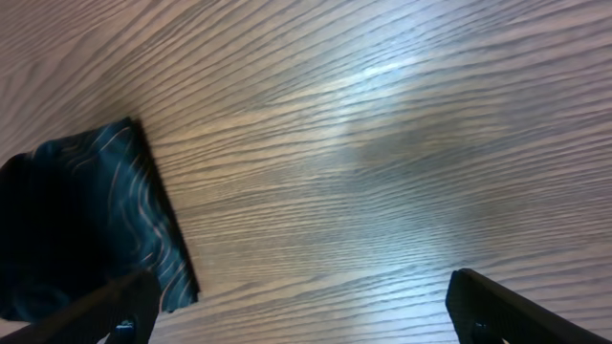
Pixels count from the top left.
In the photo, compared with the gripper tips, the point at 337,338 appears lower.
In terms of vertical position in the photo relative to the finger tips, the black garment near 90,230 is further up.
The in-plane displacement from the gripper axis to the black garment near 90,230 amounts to 22 centimeters to the left and 12 centimeters down.
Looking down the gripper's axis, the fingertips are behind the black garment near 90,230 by 19 centimeters.
